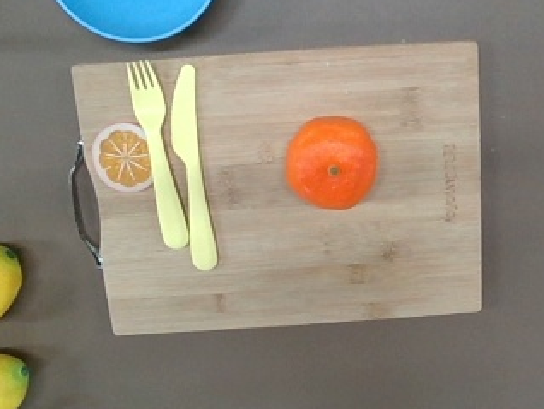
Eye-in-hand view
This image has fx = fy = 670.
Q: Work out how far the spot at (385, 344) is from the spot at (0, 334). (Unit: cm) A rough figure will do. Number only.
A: 35
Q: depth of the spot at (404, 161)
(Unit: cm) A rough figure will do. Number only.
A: 55
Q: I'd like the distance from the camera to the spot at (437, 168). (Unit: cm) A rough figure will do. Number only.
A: 55
